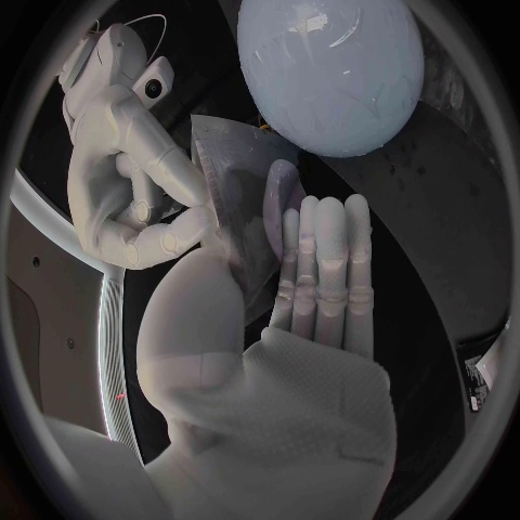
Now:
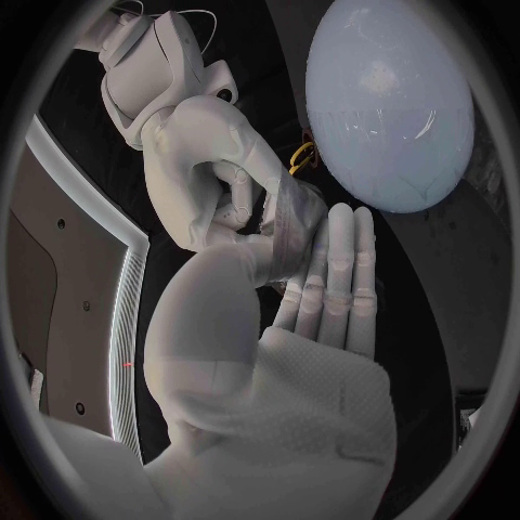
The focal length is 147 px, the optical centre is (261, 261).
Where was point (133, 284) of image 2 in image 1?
[114, 312]
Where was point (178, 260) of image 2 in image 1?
[154, 279]
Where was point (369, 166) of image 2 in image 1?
[303, 89]
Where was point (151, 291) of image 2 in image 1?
[132, 315]
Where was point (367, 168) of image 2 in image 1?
[302, 93]
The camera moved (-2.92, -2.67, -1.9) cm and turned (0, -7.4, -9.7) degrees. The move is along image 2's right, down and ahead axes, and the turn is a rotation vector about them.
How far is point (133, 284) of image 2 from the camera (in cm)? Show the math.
In image 1: (114, 312)
Lens distortion: too large to triangulate
Depth ≈ 103.7 cm
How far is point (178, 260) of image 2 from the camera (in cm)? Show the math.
In image 1: (154, 279)
Lens distortion: too large to triangulate
Depth ≈ 99.5 cm
